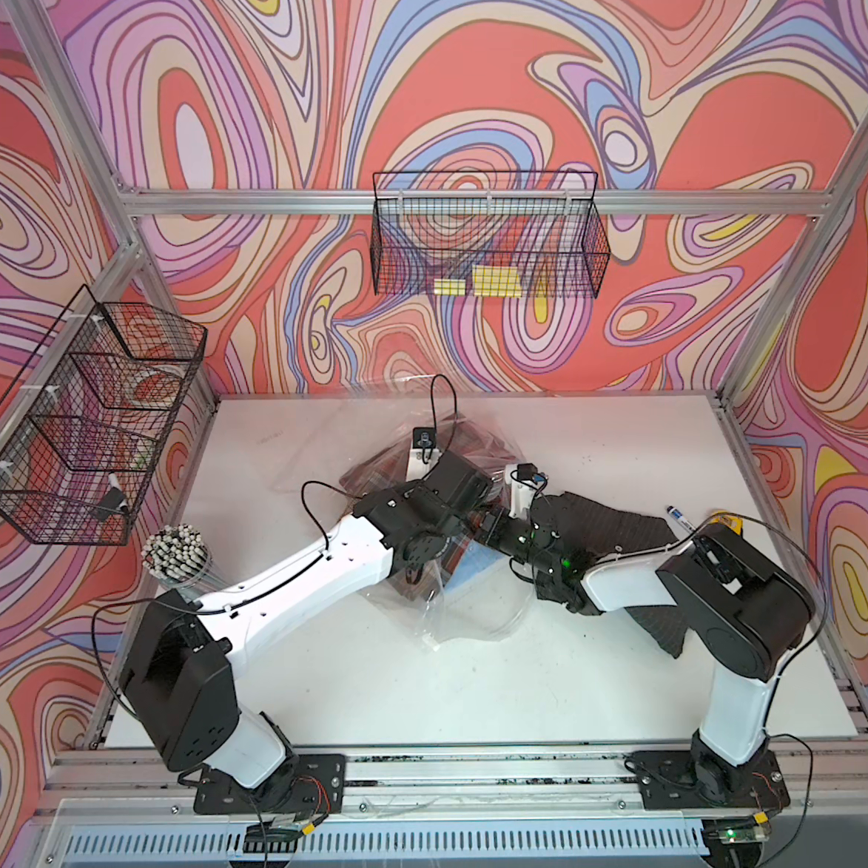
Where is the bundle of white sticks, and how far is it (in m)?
(172, 551), 0.773 m
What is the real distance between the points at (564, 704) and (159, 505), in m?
0.826
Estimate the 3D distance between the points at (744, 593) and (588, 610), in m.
0.230
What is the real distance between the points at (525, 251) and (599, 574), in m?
0.624
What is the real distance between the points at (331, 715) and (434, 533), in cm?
46.4
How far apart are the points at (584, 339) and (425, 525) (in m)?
0.751
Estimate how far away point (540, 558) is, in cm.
78.9
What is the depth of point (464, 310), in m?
1.111
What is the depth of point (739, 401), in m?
1.245
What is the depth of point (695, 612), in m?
0.522
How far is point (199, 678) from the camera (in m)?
0.404
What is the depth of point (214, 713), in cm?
42.6
